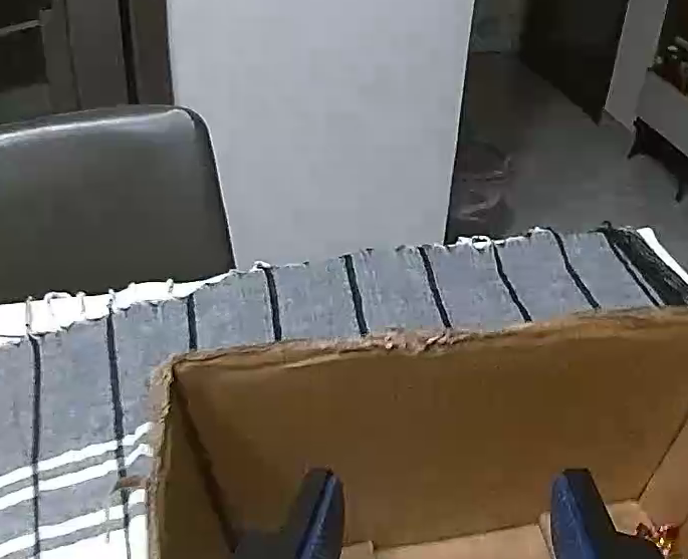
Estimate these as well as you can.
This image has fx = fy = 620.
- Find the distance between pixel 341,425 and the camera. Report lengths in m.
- 0.225 m
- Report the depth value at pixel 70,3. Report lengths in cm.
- 117.6 cm
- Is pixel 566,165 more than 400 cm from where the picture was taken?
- nope
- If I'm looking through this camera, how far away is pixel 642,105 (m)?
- 2.186 m
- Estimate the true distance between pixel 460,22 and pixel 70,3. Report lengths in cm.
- 84.5 cm
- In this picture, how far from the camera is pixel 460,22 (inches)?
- 45.8 in
